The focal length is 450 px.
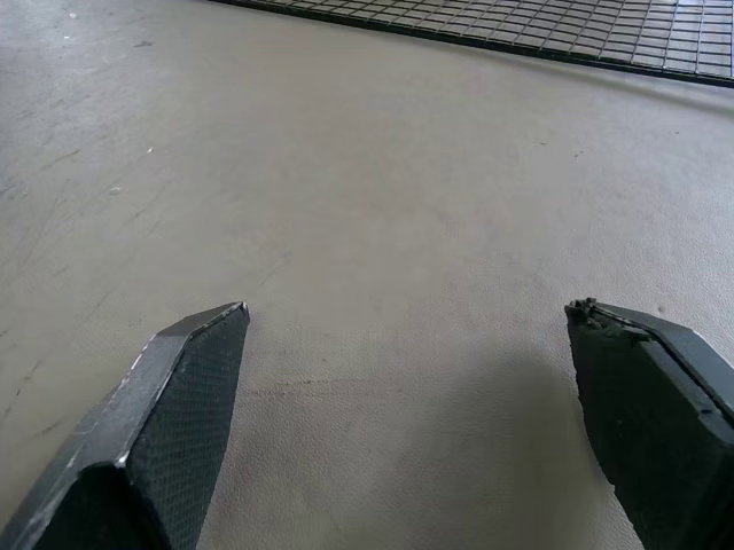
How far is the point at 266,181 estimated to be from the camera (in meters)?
0.150

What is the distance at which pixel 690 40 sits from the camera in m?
0.225

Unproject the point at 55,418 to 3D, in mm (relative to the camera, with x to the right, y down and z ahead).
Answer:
(-65, 31, 94)

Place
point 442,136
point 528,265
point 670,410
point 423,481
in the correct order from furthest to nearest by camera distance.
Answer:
point 442,136 → point 528,265 → point 423,481 → point 670,410

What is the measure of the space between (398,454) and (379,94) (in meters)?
0.151

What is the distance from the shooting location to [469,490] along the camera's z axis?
0.085 m

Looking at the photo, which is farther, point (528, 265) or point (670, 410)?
point (528, 265)

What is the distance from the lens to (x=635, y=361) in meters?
0.073

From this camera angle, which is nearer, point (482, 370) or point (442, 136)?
point (482, 370)

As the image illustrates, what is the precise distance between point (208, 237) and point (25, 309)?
0.162 feet

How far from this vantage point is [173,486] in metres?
0.063

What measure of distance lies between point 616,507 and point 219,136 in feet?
0.536

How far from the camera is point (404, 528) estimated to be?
0.265 ft

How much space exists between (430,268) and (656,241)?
0.221ft

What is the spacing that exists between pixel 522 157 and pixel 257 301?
106mm

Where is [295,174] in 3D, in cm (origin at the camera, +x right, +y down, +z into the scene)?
(-2.3, -3.3, 15.3)

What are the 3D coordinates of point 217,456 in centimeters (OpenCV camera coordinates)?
(-2.5, 3.2, 7.7)

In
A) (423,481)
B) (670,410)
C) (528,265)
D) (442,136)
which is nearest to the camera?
(670,410)

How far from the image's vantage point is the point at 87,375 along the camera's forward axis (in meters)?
0.101

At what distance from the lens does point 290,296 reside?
0.118 metres

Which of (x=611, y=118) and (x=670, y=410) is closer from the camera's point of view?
(x=670, y=410)

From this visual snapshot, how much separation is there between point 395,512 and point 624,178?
0.131 meters

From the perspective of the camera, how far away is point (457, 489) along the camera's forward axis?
8.5 centimetres
